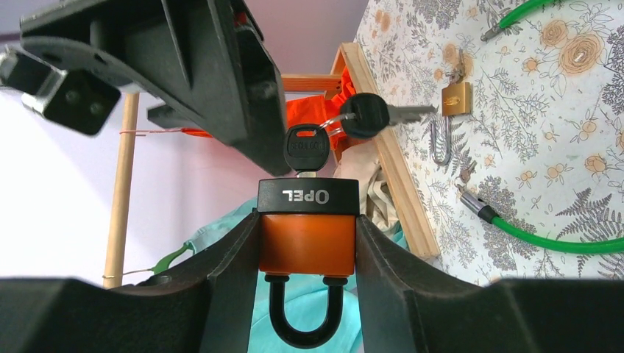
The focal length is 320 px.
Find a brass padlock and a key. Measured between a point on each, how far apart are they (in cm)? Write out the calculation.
Brass padlock: pixel (458, 92), depth ≈ 48.0 cm
Key: pixel (306, 145), depth ≈ 14.9 cm
Difference in the image plane ≈ 25.3 cm
Depth difference = 48.0 - 14.9 = 33.1 cm
Total distance = √(difference in the image plane² + depth difference²) = √(25.3² + 33.1²) = 41.7 cm
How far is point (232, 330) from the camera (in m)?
0.087
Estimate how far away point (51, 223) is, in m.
0.728
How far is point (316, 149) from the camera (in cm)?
14.8
